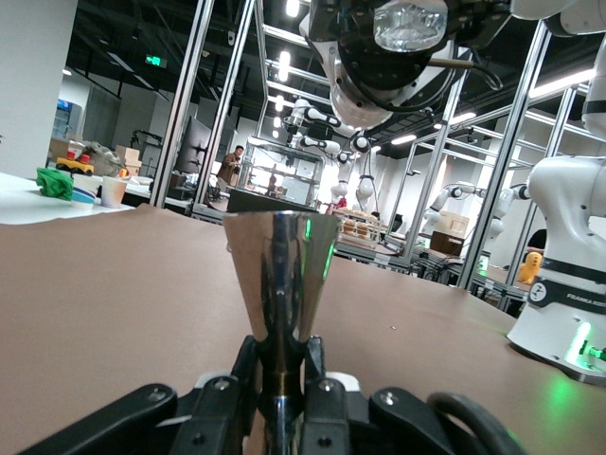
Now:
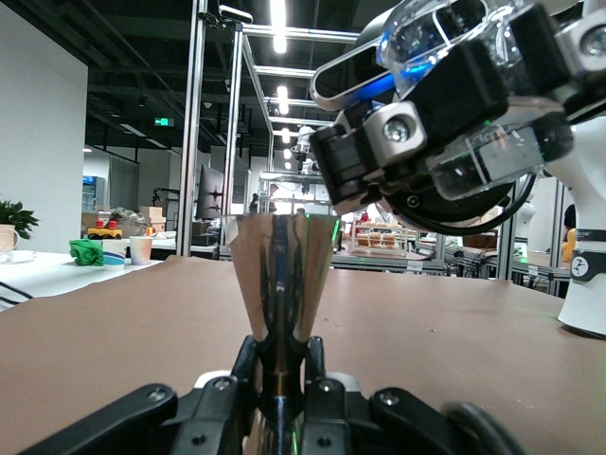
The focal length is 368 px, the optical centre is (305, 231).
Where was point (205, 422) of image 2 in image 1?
on the gripper
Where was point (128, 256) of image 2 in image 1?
[98, 196]
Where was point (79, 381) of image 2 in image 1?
[37, 322]
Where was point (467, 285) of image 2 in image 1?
[428, 288]
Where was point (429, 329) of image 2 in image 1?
[389, 326]
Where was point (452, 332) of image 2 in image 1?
[410, 332]
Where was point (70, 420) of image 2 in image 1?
[26, 362]
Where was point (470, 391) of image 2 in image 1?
[420, 393]
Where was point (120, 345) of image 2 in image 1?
[84, 290]
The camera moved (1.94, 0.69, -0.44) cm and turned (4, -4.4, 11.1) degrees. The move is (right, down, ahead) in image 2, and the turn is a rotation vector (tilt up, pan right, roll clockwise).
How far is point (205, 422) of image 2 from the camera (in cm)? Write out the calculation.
Match in image 1: it moves with the camera, so can't triangulate
Depth by eye ≈ 9.4 cm
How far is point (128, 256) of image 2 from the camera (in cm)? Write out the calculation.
Match in image 1: (98, 196)
Lens distortion: small
Without the rotation = (98, 196) rotated by (-4, 4.4, -11.1) degrees = (133, 259)
Parallax in x = 133 − 128 = 5 px, too small to triangulate
Depth by eye ≈ 116.5 cm
